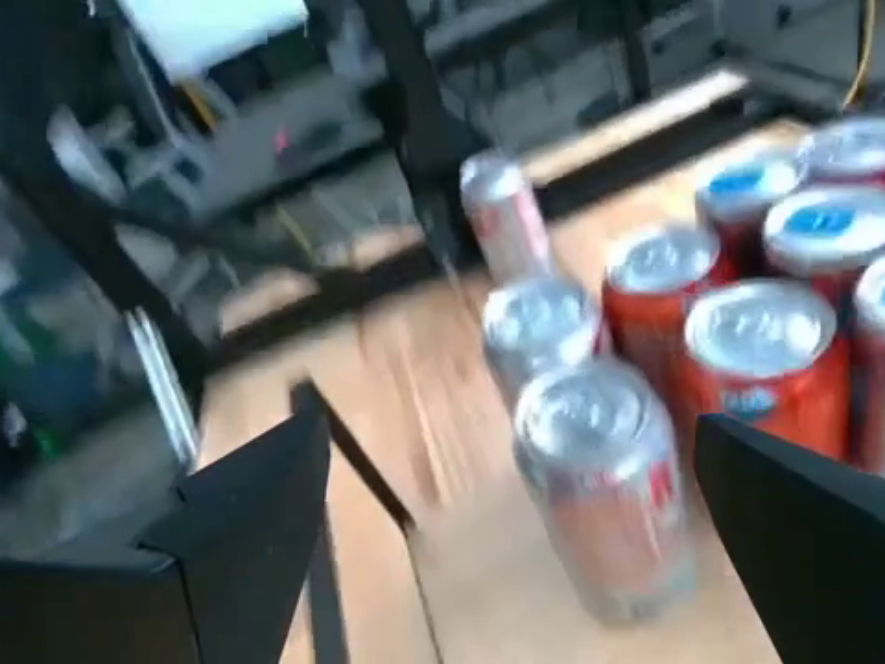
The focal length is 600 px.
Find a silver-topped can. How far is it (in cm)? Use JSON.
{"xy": [596, 452], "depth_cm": 22.2}
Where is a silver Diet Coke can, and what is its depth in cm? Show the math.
Location: (502, 209)
Edges: (472, 226), (537, 203)
Size in the image = sqrt((537 - 472)^2 + (226 - 203)^2) = 69 px
Actual size: about 6.5 cm
Distance from the camera = focal length * actual size / size in the image = 600 * 6.5 / 69 = 56.5 cm
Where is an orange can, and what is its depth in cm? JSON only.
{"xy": [764, 375], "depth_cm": 21.8}
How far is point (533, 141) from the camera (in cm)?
307.2
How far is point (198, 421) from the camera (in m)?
0.64
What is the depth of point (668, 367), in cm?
27.2
